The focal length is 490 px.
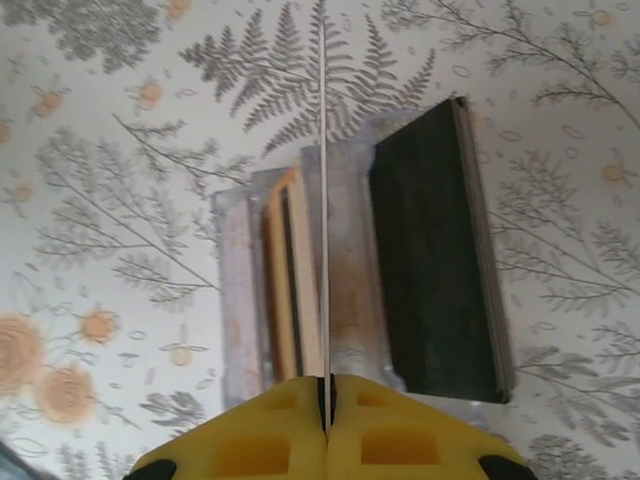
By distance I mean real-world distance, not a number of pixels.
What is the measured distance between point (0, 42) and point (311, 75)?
0.20 meters

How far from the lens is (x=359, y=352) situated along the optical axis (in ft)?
0.80

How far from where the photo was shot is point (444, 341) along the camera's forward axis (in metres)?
0.15

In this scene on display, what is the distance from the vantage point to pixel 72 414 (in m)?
0.25

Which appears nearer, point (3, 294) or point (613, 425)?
point (613, 425)

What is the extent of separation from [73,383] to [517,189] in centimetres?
25.2

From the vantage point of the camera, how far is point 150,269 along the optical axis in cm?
26.1

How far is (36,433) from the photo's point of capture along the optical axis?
0.829 ft

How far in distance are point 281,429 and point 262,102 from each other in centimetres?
22.5

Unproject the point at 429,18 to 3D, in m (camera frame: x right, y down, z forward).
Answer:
(0.062, -0.126, 0.268)

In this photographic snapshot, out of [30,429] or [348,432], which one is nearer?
[348,432]

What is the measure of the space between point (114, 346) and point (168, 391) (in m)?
0.04

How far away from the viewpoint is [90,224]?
0.27 meters

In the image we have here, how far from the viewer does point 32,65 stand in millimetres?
287

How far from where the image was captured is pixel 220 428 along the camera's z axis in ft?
0.24

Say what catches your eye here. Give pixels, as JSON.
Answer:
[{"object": "thin card", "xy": [323, 168]}]

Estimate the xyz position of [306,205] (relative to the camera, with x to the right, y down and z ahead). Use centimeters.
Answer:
(-0.5, -1.3, 18.1)

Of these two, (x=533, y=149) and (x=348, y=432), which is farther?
(x=533, y=149)
